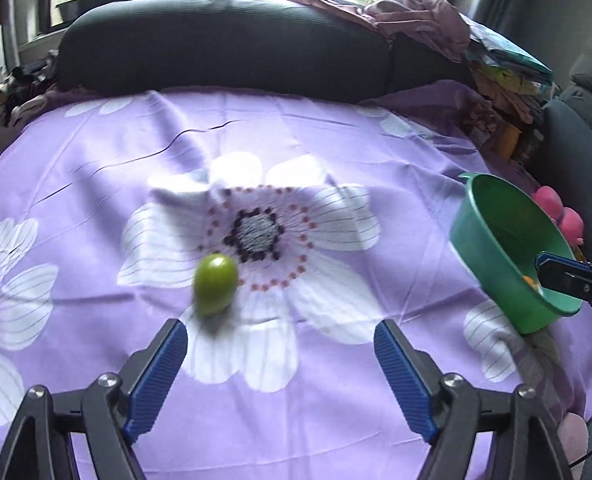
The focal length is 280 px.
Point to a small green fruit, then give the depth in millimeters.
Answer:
(215, 284), 182 millimeters

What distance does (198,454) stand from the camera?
11.1 centimetres

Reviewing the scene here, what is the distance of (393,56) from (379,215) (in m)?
0.51

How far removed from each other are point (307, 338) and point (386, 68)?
0.62 metres

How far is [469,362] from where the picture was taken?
186mm

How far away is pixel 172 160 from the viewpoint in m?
0.29

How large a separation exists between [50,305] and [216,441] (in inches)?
6.41

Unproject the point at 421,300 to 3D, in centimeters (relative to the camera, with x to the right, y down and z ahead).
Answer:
(11.1, 5.2, 22.4)

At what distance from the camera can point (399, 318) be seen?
8.71 inches

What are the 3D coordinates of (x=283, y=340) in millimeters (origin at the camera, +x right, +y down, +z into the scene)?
(-8, 72, 191)

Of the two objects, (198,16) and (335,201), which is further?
(198,16)

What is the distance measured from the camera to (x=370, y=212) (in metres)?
0.27

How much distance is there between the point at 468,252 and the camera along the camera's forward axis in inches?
9.44

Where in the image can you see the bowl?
[489,229]

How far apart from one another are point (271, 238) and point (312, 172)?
9.7cm

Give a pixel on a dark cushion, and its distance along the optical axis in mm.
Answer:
(223,41), 434 mm

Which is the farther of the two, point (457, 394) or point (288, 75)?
point (288, 75)

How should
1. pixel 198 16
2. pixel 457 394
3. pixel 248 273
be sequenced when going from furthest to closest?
pixel 198 16
pixel 248 273
pixel 457 394

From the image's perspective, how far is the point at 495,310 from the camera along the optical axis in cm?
20.0

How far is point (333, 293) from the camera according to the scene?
0.23 metres

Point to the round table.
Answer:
(283, 430)
